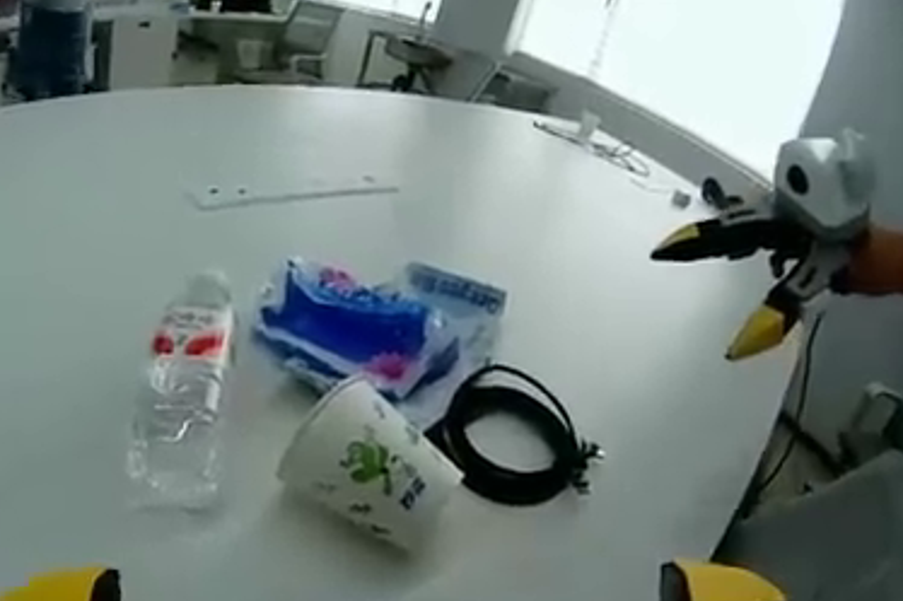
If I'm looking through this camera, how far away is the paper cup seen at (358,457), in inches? 9.7
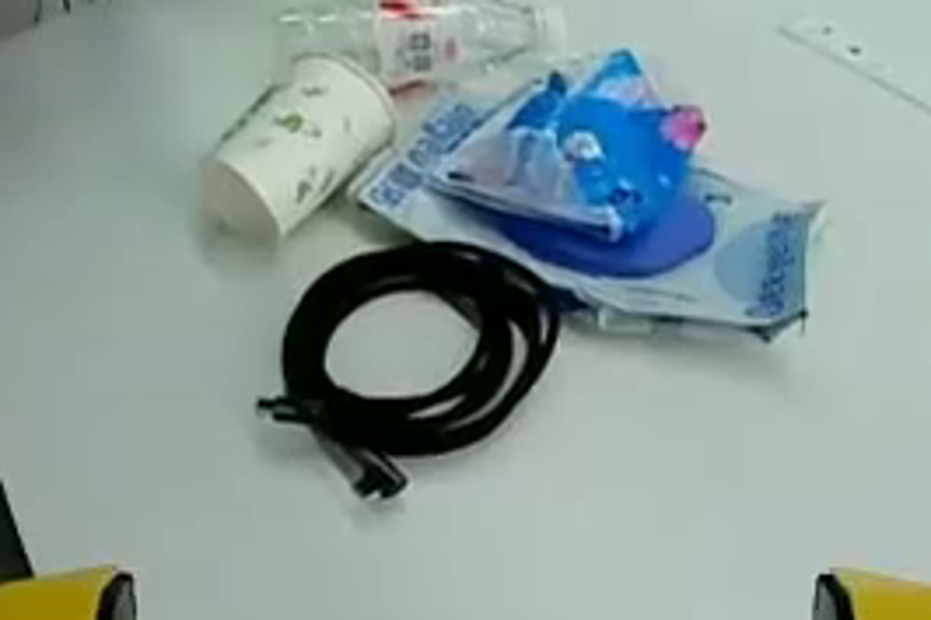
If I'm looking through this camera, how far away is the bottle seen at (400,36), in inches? 16.4
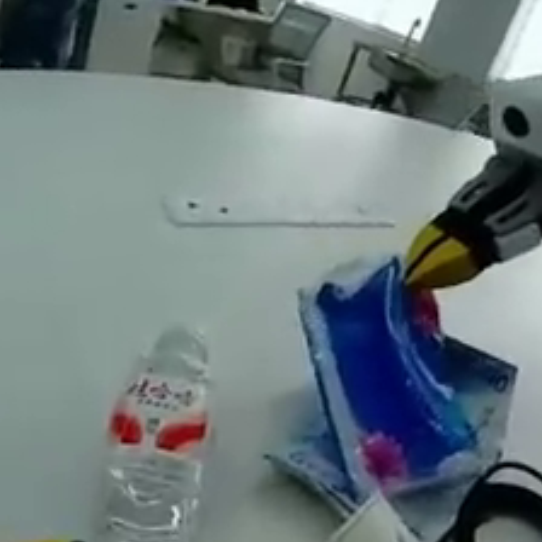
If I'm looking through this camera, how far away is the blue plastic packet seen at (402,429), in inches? 11.6
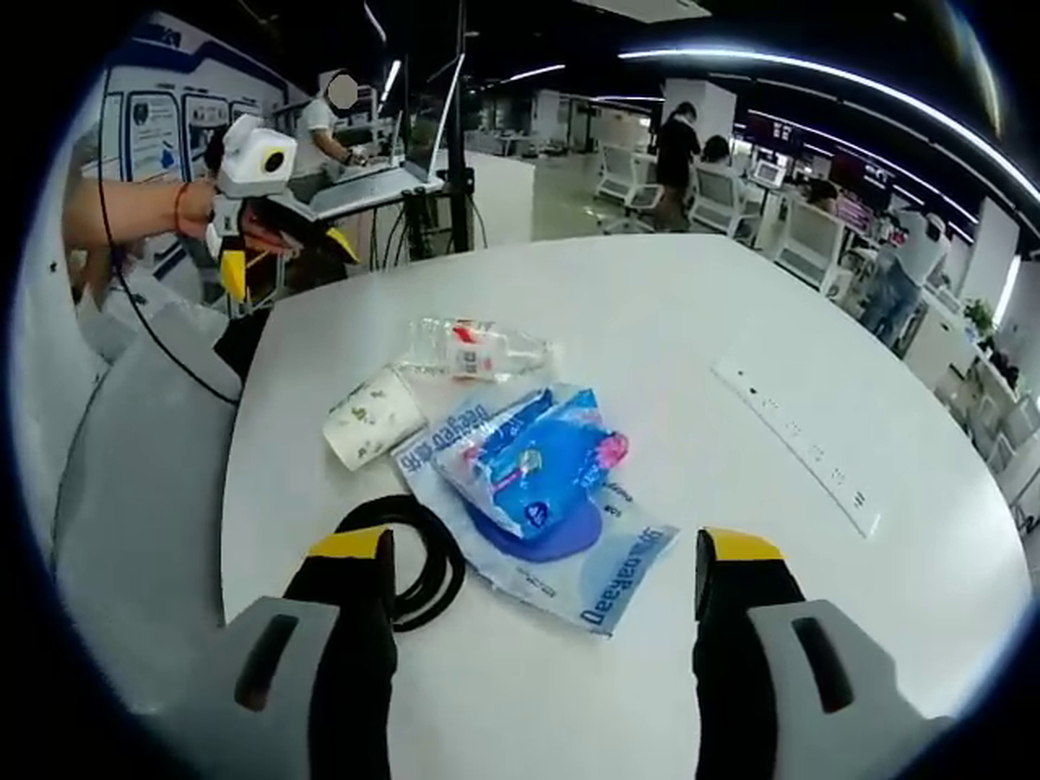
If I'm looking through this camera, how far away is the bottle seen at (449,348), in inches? 12.9
